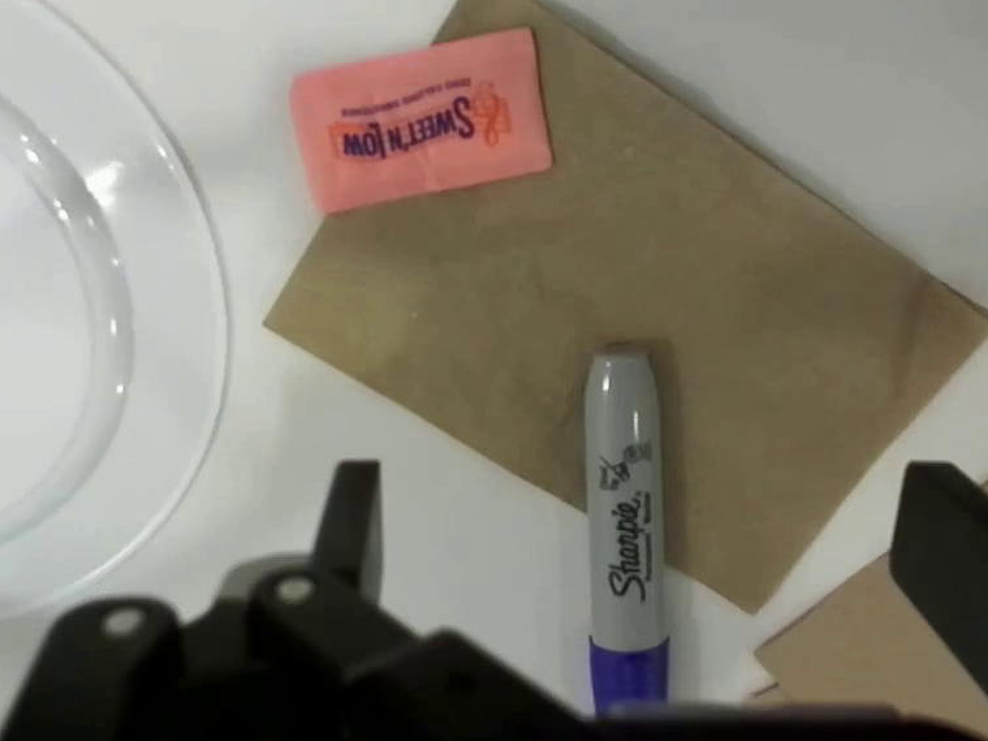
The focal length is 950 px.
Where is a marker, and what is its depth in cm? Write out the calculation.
Pixel: (620, 396)
Edge pixels: (590, 530), (663, 528)
Size in pixels = sqrt((663 - 590)**2 + (530 - 528)**2) = 73 px
Real size ~ 2.0 cm
Distance from the camera = focal length * real size / size in pixels = 950 * 2.0 / 73 = 26.0 cm
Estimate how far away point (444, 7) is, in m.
0.232
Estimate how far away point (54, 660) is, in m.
0.101
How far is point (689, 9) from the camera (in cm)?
23.2
